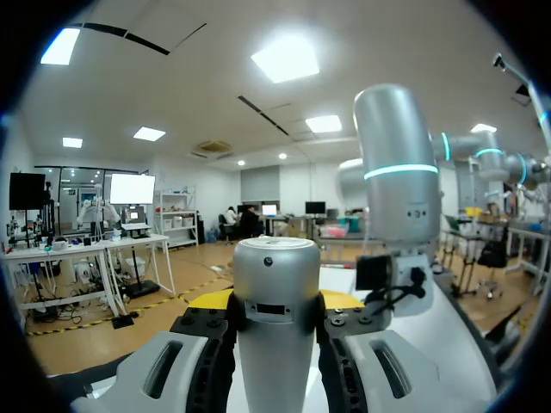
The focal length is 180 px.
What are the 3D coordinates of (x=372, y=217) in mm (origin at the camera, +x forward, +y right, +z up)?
(191, 106, -5)

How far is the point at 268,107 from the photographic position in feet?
8.42

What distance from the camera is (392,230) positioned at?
0.16 m

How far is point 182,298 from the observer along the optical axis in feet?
5.82

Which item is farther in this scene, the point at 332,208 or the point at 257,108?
the point at 332,208

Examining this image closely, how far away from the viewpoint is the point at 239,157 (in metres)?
4.89

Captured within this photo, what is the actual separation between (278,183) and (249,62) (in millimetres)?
4138

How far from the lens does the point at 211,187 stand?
5402 millimetres

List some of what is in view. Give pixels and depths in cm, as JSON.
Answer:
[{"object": "probe", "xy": [275, 319], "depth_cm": 8.2}]

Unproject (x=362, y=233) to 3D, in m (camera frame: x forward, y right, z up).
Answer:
(1.852, 0.901, -0.228)

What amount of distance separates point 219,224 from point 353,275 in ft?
17.52

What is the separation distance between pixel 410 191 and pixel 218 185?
5923 millimetres

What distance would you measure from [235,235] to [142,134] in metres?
3.78

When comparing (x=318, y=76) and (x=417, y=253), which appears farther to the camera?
(x=318, y=76)

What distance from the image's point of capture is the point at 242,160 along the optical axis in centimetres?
512.7

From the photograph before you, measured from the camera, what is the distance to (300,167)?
529.4 centimetres

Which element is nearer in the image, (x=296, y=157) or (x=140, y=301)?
(x=140, y=301)

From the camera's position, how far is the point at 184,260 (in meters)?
3.27
